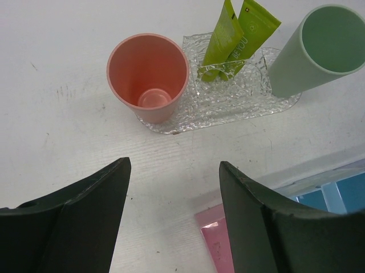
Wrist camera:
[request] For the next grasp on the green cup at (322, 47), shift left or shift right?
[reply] Right.
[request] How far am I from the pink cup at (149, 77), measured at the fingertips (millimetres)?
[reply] 215 mm.
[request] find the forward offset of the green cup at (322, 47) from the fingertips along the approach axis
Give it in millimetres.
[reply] 222 mm.
